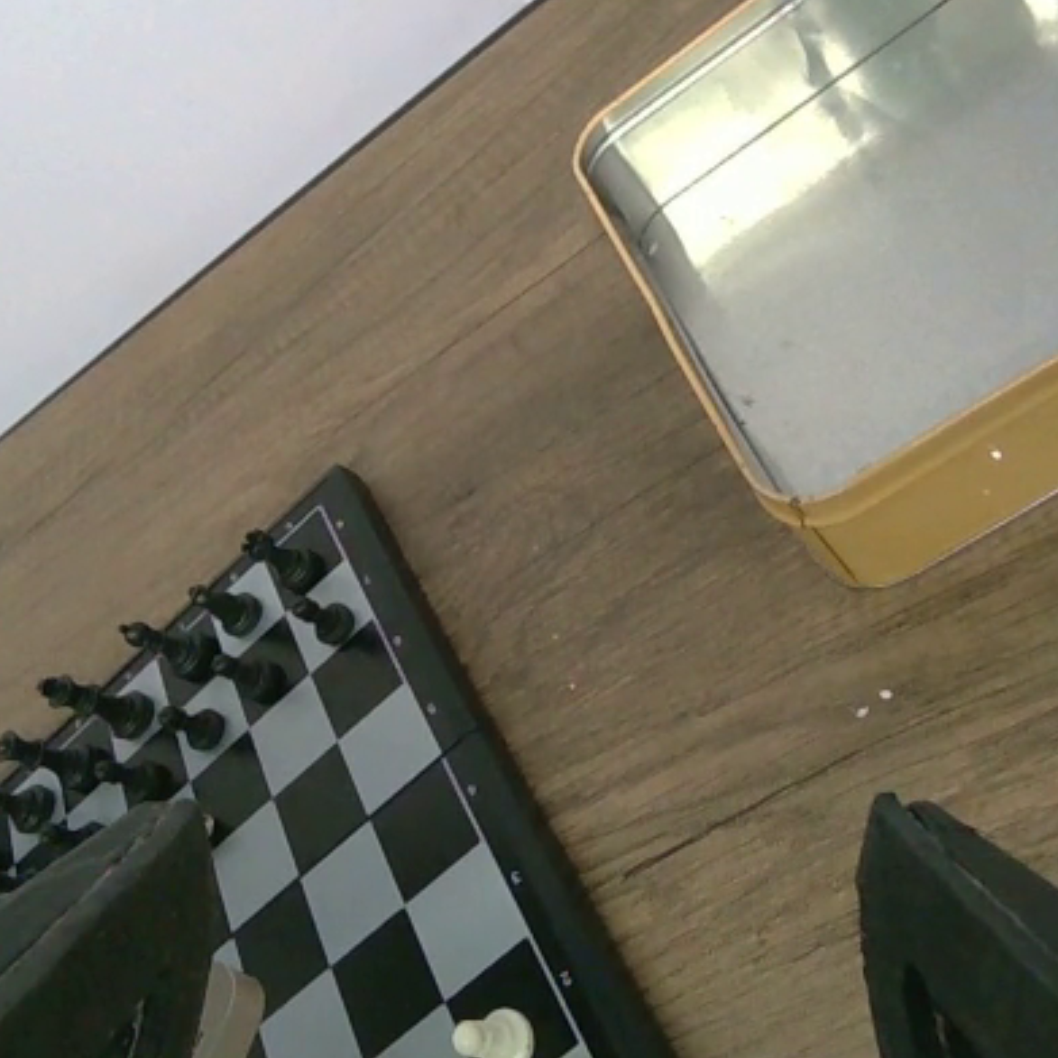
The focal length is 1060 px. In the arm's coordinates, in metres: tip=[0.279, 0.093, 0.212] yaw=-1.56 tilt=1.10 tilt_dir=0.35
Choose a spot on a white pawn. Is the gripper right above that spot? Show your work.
White pawn: at (501, 1043)
Going straight down, the gripper lands at: (1012, 1036)
Gap right in the picture ≈ -0.122 m
Gap up in the picture ≈ 0.000 m
Picture right, in the arm's axes = (cos(yaw), sin(yaw)) = (cos(-1.56), sin(-1.56)) = (0.011, -1.000)
Picture up, in the arm's axes = (-sin(yaw), cos(yaw)) = (1.000, 0.011)
Move = gap right * picture right + gap up * picture up = -0.122 * (0.011, -1.000) + 0.000 * (1.000, 0.011) = (-0.001, 0.122) m
Goal = tip + move = (0.279, 0.093) + (-0.001, 0.122) = (0.278, 0.215) m
Length of the move = sqrt((-0.001)^2 + 0.122^2) = 0.122 m
Lined up (within 0.02 m)? 0.122 >= 0.02, so no
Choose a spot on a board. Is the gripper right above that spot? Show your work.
Board: at (404, 902)
Going straight down, the gripper lands at: (1012, 1036)
Gap right in the picture ≈ -0.162 m
Gap up in the picture ≈ 0.041 m
Picture right, in the arm's axes = (cos(yaw), sin(yaw)) = (cos(-1.56), sin(-1.56)) = (0.011, -1.000)
Picture up, in the arm's axes = (-sin(yaw), cos(yaw)) = (1.000, 0.011)
Move = gap right * picture right + gap up * picture up = -0.162 * (0.011, -1.000) + 0.041 * (1.000, 0.011) = (0.039, 0.162) m
Goal = tip + move = (0.279, 0.093) + (0.039, 0.162) = (0.318, 0.255) m
Length of the move = sqrt(0.039^2 + 0.162^2) = 0.167 m
Lined up (within 0.02 m)? 0.167 >= 0.02, so no
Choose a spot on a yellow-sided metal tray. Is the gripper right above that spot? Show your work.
Yellow-sided metal tray: at (1024, 171)
Going straight down, the gripper lands at: (1012, 1036)
Gap right in the picture ≈ 0.059 m
Gap up in the picture ≈ 0.243 m
Picture right, in the arm's axes = (cos(yaw), sin(yaw)) = (cos(-1.56), sin(-1.56)) = (0.011, -1.000)
Picture up, in the arm's axes = (-sin(yaw), cos(yaw)) = (1.000, 0.011)
Move = gap right * picture right + gap up * picture up = 0.059 * (0.011, -1.000) + 0.243 * (1.000, 0.011) = (0.244, -0.056) m
Goal = tip + move = (0.279, 0.093) + (0.244, -0.056) = (0.523, 0.037) m
Length of the move = sqrt(0.244^2 + (-0.056)^2) = 0.250 m
Lined up (within 0.02 m)? 0.250 >= 0.02, so no
